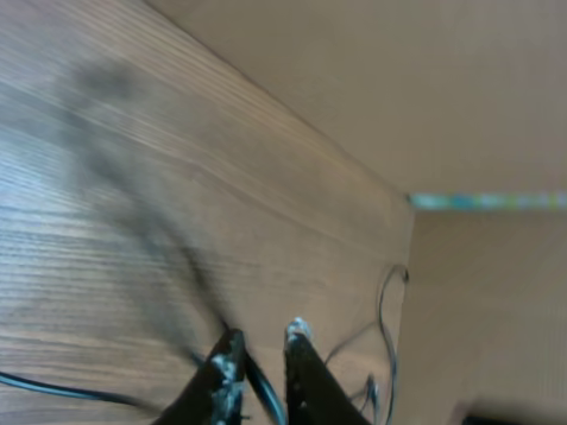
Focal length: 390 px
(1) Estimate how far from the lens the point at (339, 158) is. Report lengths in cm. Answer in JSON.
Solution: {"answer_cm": 74.4}
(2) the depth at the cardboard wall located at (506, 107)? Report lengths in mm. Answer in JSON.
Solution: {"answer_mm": 526}
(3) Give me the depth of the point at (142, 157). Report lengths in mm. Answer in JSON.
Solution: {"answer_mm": 440}
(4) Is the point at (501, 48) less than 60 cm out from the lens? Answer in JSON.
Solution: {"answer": true}
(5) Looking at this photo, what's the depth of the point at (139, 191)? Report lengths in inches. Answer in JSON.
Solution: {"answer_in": 17.3}
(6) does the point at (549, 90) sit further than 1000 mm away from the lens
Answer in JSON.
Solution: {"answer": false}
